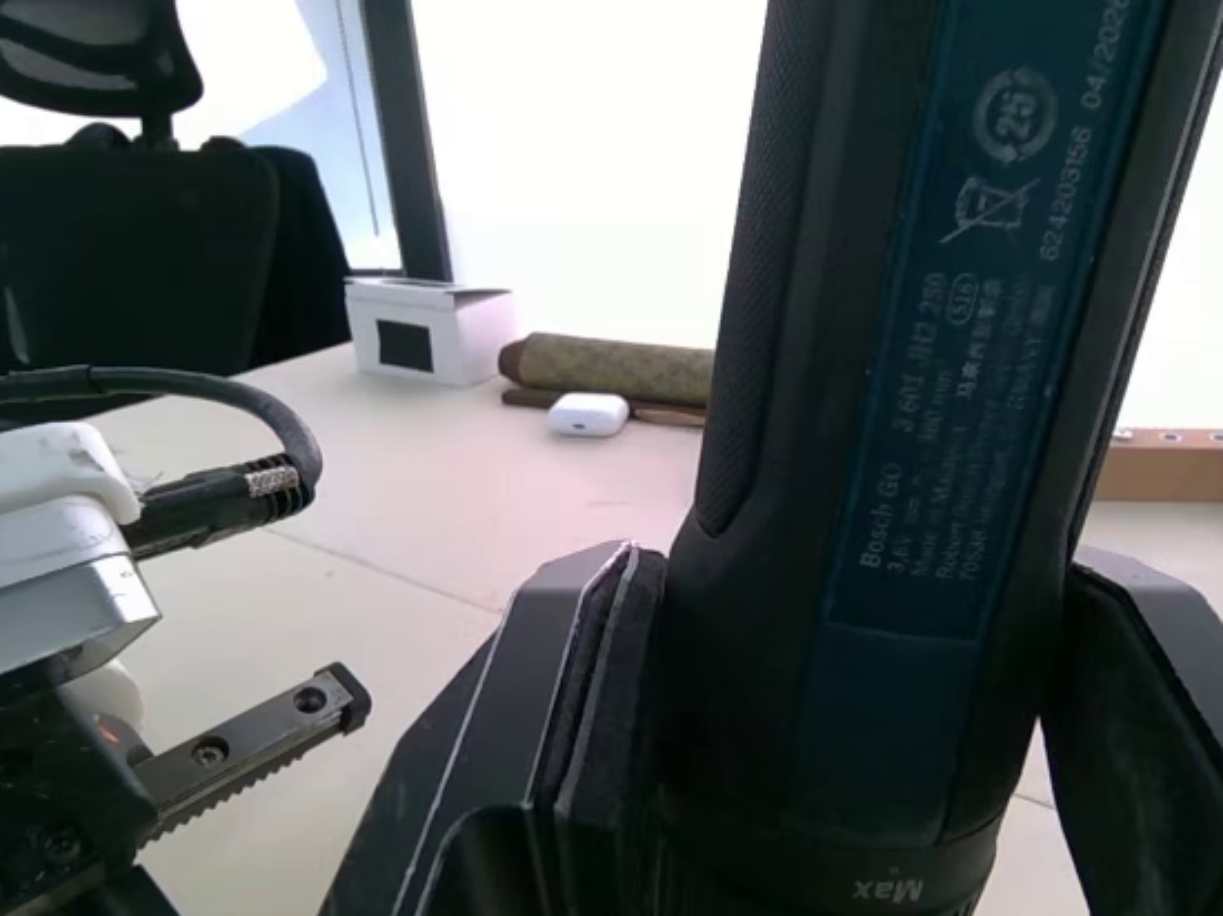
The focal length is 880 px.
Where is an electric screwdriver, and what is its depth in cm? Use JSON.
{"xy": [966, 172], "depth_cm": 6.0}
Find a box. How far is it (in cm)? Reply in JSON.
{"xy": [439, 332], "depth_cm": 65.6}
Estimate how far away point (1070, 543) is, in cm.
7.3
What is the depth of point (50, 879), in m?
0.13
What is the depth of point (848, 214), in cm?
6.2
